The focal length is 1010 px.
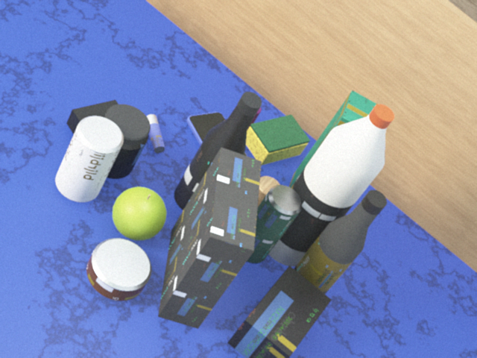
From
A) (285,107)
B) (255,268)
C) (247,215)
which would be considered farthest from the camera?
(285,107)

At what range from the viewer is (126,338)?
1.345 meters

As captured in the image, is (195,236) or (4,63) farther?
(4,63)

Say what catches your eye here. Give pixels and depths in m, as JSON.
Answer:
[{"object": "bottle", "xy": [340, 243], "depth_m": 1.399}, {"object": "box", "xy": [280, 318], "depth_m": 1.384}]

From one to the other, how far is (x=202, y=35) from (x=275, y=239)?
69.2 cm

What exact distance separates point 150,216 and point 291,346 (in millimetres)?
263

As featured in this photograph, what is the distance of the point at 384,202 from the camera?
1360 millimetres

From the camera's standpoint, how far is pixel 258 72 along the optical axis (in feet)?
6.566

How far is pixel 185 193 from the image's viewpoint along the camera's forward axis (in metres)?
1.503

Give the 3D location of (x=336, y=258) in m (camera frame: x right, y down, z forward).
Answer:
(0.137, 0.111, 1.414)

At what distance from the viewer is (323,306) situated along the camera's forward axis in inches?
56.20

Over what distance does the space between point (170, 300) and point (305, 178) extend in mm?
261

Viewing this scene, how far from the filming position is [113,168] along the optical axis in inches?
58.27

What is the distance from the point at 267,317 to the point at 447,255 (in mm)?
447

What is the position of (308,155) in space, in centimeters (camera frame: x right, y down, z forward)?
(11.1, -3.7, 161.3)

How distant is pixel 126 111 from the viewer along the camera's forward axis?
1.467 meters

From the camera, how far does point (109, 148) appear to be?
4.511 feet

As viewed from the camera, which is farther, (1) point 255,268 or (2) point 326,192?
(1) point 255,268
